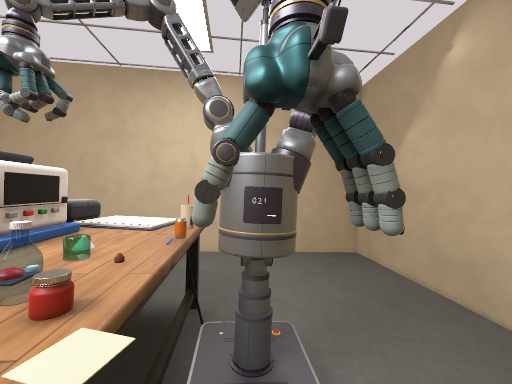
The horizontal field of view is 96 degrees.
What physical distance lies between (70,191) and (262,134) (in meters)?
3.978

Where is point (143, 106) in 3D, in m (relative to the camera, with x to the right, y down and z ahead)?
(-1.846, -1.403, 3.757)

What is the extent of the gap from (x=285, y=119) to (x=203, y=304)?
313.3cm

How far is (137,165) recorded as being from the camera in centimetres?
375.5

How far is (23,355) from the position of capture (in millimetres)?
398

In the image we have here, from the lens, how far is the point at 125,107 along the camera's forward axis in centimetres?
373.0

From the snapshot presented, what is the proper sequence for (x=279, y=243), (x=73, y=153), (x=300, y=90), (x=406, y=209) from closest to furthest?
(x=300, y=90)
(x=279, y=243)
(x=406, y=209)
(x=73, y=153)

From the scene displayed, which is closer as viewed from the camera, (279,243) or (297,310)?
(279,243)

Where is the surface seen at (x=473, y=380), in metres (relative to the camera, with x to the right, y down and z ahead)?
(1.250, 1.083, 1.316)

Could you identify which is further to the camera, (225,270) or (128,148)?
(128,148)

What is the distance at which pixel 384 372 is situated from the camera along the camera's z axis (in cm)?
135.4

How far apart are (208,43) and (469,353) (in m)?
3.949

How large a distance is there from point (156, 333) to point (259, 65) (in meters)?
1.948

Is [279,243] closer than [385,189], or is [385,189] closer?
[385,189]

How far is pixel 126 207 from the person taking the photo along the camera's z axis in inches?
147.37

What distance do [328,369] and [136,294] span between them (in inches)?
51.14

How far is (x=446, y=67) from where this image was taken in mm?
2466

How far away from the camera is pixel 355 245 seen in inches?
162.34

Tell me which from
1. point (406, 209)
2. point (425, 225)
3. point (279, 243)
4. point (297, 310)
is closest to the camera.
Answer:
point (279, 243)

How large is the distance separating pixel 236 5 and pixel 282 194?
993 mm

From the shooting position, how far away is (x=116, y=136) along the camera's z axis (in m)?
3.720

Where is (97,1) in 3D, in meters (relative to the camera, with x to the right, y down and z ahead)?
(-0.559, -0.672, 0.808)

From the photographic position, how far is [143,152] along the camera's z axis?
148.13 inches
